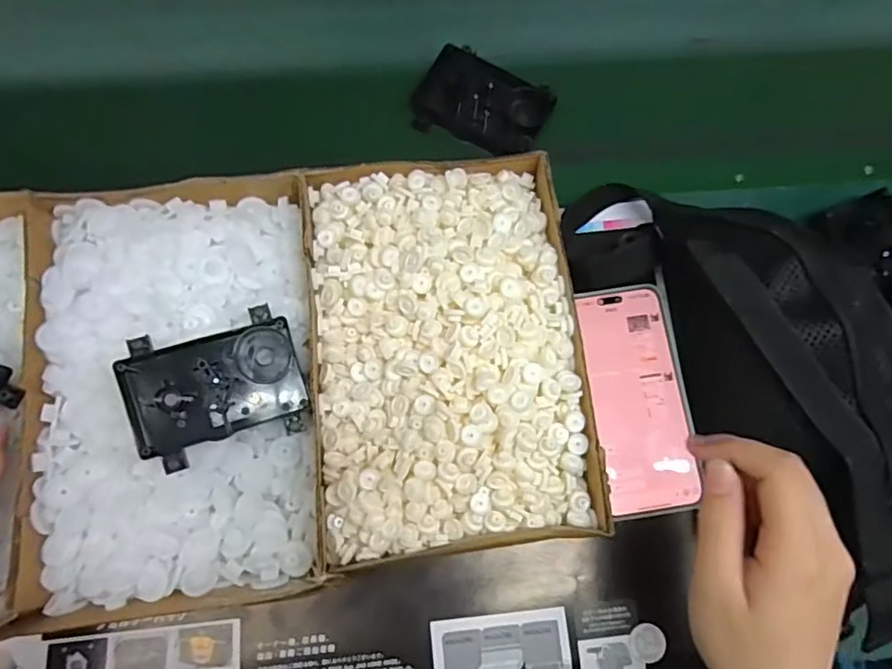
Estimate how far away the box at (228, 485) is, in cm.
38.7
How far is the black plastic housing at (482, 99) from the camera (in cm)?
46.5
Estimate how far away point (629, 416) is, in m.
0.398
